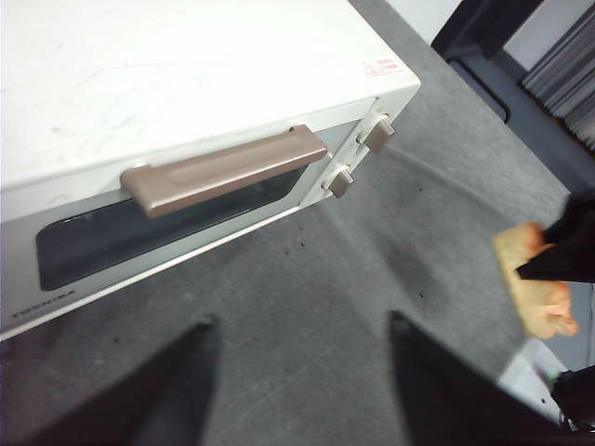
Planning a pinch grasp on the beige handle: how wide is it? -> Roughly 2.7 cm
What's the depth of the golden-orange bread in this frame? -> Roughly 35.4 cm
